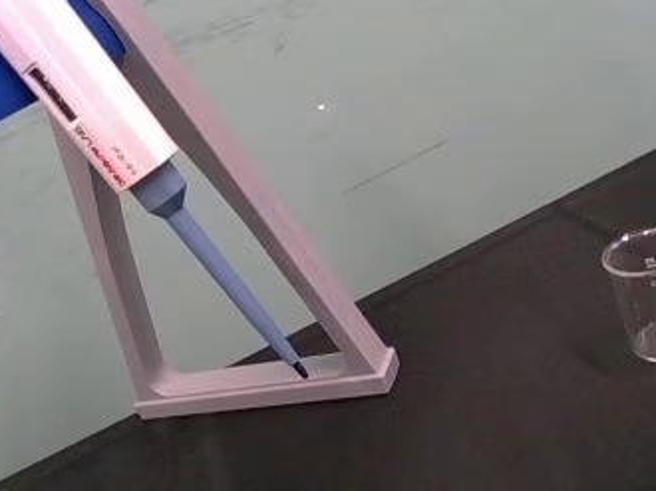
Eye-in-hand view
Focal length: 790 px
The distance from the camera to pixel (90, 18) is 31.0 cm.
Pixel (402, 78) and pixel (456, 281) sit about 35.8 cm from each other.
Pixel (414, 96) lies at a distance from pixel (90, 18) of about 49.5 cm.
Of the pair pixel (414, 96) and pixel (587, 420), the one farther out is pixel (414, 96).
